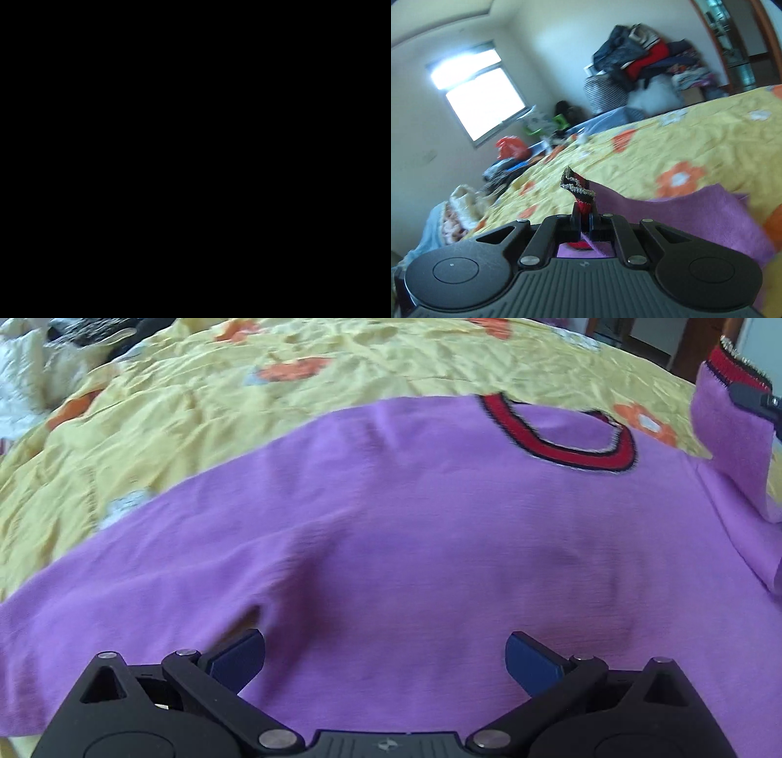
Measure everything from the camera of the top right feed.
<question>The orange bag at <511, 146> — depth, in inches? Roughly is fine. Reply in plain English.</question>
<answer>The estimated depth of the orange bag at <511, 146> from the camera is 63 in.</answer>
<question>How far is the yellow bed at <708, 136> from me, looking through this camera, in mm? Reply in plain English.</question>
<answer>The yellow bed at <708, 136> lies at roughly 340 mm from the camera.</answer>
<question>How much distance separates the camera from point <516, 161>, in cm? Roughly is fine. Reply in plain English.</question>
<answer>From the viewpoint of this photo, point <516, 161> is 138 cm away.</answer>
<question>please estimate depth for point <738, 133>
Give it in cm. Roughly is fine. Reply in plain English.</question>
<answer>Point <738, 133> is at a depth of 28 cm.</answer>
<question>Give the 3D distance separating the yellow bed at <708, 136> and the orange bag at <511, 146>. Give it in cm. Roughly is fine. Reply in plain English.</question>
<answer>The orange bag at <511, 146> lies at a distance from the yellow bed at <708, 136> of about 160 cm.</answer>
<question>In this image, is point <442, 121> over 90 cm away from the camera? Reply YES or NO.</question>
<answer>YES</answer>
